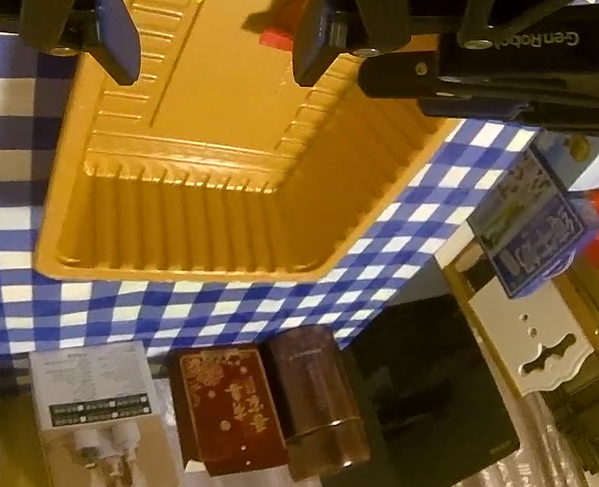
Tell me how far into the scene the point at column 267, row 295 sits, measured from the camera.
~54.9 centimeters
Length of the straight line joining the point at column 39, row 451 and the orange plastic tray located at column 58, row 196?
~47.3 centimeters
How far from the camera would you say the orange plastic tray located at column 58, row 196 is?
~22.9 centimeters
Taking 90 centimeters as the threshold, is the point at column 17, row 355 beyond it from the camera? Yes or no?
No
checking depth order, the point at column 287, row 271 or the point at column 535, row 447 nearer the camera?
The point at column 287, row 271
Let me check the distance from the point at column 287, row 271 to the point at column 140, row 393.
~26.2 centimeters
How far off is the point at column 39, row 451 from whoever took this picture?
~54.3 centimeters
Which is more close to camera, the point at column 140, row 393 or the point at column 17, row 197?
The point at column 17, row 197
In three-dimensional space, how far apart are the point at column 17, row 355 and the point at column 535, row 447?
~207.4 centimeters
